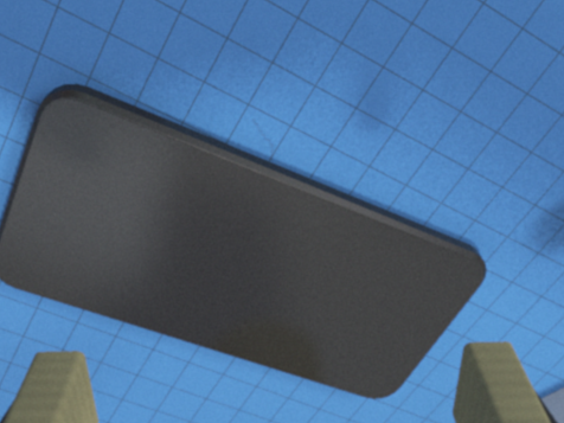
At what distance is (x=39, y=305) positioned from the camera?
0.721ft

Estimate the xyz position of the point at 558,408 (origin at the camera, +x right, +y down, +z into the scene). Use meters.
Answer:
(0.109, 0.077, 0.250)

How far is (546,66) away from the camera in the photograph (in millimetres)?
186

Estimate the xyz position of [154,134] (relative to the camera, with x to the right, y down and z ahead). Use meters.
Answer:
(-0.036, -0.022, 0.181)

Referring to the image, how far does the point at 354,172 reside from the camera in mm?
200

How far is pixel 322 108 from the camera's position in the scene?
18.9cm

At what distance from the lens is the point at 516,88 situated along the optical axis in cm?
18.9

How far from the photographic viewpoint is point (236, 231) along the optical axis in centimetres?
19.9

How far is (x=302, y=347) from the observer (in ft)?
0.741

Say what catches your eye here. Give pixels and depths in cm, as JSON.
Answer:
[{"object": "phone", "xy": [224, 248], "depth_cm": 20.2}]

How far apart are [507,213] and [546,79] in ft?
0.151

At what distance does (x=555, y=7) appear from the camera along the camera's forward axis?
17.7cm
